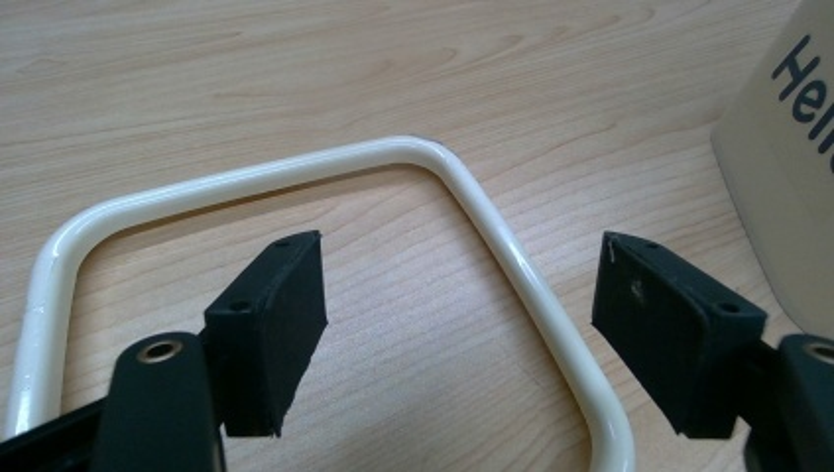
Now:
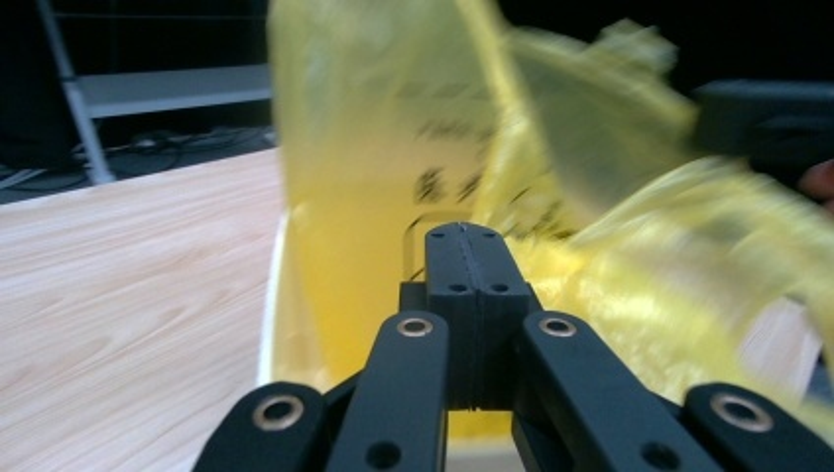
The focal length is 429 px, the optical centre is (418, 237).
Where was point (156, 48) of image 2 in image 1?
out of view
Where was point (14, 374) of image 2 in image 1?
[379, 64]
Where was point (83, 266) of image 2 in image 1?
out of view
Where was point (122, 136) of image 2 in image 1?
out of view
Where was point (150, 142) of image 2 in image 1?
out of view
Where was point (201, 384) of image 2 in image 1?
[577, 110]
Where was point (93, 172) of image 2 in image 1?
out of view
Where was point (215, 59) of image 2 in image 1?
out of view
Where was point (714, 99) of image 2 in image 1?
moved
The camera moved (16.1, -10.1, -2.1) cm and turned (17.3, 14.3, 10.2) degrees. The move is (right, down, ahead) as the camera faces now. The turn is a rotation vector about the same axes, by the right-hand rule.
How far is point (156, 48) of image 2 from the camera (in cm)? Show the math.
Same point in image 1: out of view, so can't triangulate
Depth by eye: about 167.0 cm
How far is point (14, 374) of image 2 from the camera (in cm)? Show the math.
Same point in image 1: (379, 64)
Lens distortion: small
Without the rotation = (379, 64) rotated by (-17.3, -14.3, -10.2) degrees = (254, 215)
Shift in x = 254 - 14 = 240 px
Pixels from centre = 254 - 418 = -164 px
Depth = (focal length * move right - pixels from centre * move ahead) / shift = (429 * 16.1 - (-164) * (-2.1)) / 240 = (6906.9 - 344.4) / 240 = 6562.5 / 240 = 27.3 cm
